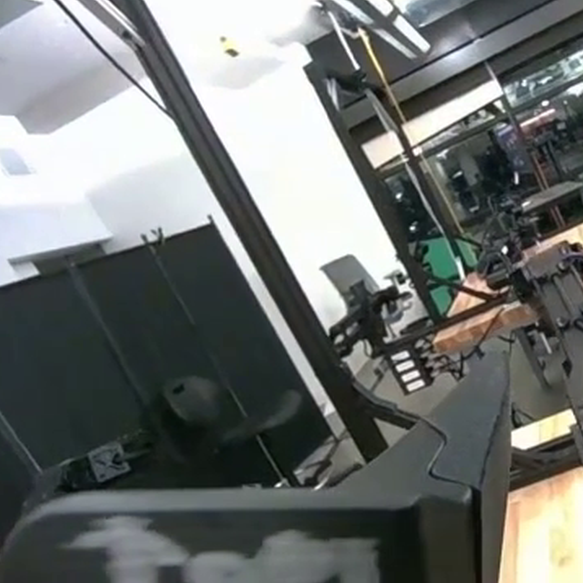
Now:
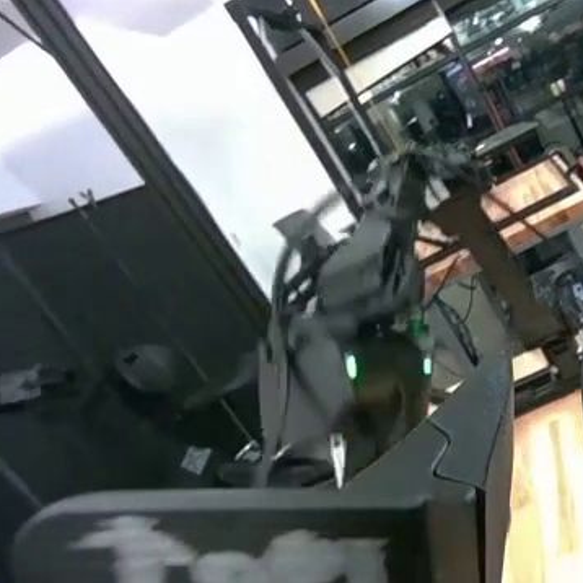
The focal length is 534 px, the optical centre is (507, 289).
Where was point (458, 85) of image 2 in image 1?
[507, 144]
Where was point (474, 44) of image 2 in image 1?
[524, 106]
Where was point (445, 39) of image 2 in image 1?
[496, 101]
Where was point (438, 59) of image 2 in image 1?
[488, 118]
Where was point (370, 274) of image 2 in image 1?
moved
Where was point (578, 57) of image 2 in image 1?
out of view
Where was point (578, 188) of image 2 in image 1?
out of view
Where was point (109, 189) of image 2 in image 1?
[178, 227]
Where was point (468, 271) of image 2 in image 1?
[510, 324]
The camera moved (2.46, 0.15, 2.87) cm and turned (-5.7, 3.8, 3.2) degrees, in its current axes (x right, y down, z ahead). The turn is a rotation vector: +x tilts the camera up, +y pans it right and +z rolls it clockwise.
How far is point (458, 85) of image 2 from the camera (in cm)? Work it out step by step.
In image 1: (507, 144)
Lens distortion: small
Without the rotation = (507, 144) rotated by (5.7, -3.8, -3.2) degrees = (461, 86)
Parallax in x = 461 - 458 = 3 px, too small to triangulate
Depth by eye ~ 446.1 cm
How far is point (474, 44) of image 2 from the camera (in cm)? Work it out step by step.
In image 1: (524, 106)
Lens distortion: small
Without the rotation = (524, 106) rotated by (5.7, -3.8, -3.2) degrees = (476, 44)
Parallax in x = 476 - 474 = 2 px, too small to triangulate
Depth by eye ~ 461.9 cm
